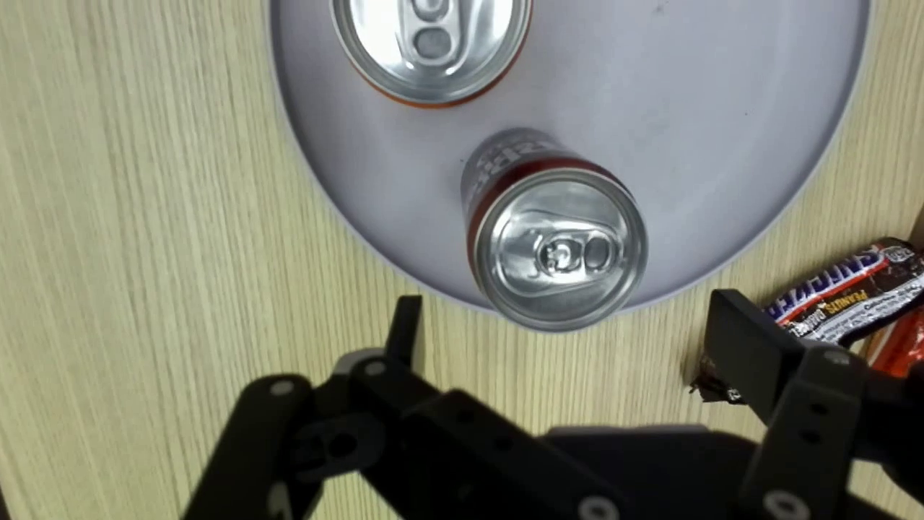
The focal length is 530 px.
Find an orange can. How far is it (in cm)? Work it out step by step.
Position in the image: (433, 43)
Edges: (346, 53), (518, 53)
Span in pixels = 518 - 346 = 172 px
Real span ≈ 4.8 cm
Distance from the camera = focal length * real span / span in pixels = 530 * 4.8 / 172 = 14.8 cm
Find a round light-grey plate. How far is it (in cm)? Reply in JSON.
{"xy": [686, 145], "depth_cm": 25.9}
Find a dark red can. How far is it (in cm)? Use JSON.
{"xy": [560, 245], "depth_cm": 16.3}
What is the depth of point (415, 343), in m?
0.130
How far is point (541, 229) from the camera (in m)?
0.161
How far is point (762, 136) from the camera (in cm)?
25.7
